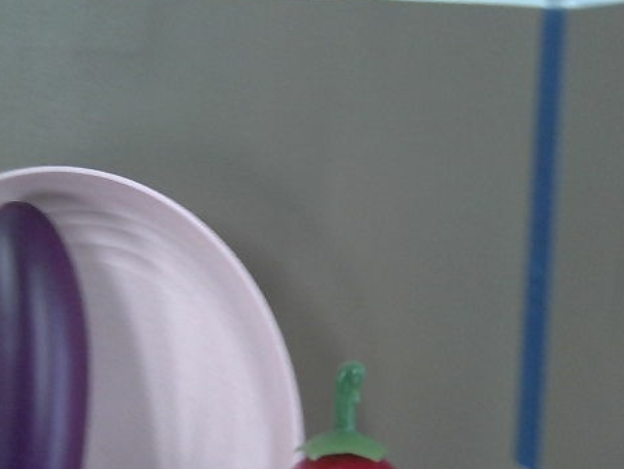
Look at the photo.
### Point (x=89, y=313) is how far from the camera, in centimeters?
29.7

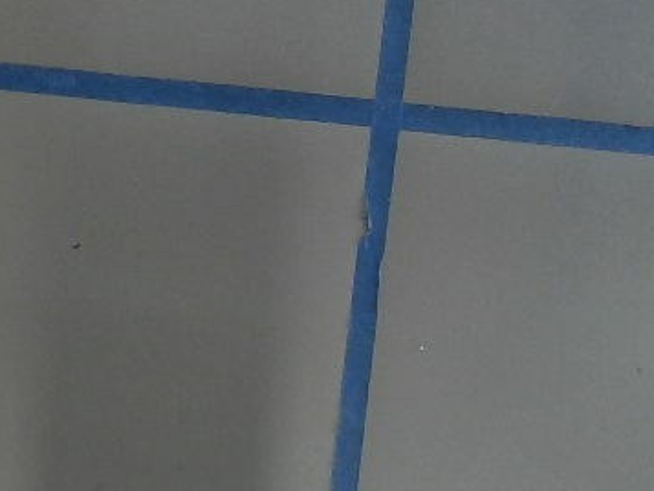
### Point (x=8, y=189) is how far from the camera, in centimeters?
32.0

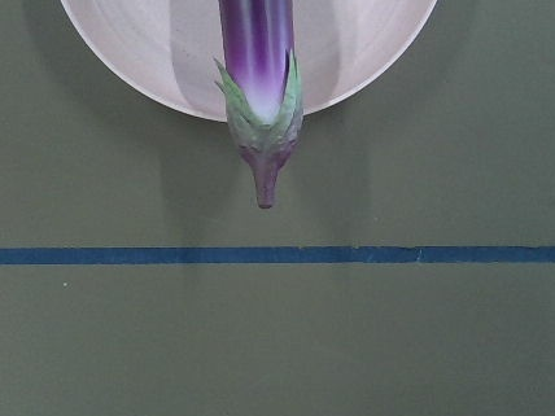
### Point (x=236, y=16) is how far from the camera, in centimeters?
30.8

